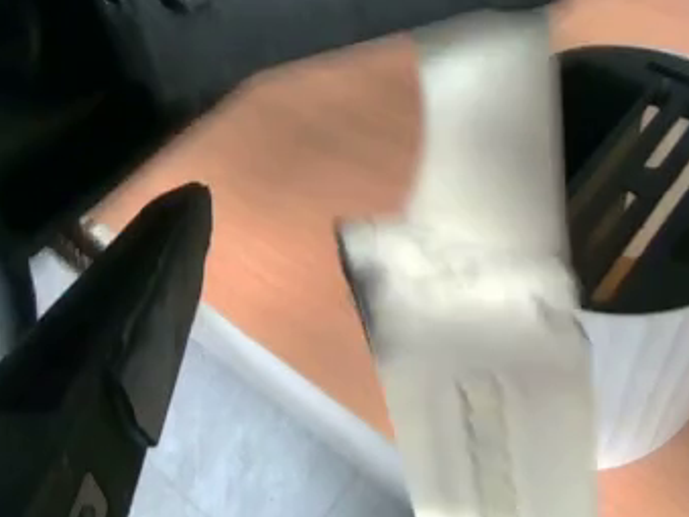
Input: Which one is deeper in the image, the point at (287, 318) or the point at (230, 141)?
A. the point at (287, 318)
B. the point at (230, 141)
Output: B
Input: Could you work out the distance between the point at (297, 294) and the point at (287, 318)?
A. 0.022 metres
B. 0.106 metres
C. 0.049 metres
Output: A
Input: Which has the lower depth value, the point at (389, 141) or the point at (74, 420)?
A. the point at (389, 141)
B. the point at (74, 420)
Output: B
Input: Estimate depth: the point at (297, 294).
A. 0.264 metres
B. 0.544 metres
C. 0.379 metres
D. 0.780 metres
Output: B
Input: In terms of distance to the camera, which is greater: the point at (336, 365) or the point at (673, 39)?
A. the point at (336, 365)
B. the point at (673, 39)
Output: B
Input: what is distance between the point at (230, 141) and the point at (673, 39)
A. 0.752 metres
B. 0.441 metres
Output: B
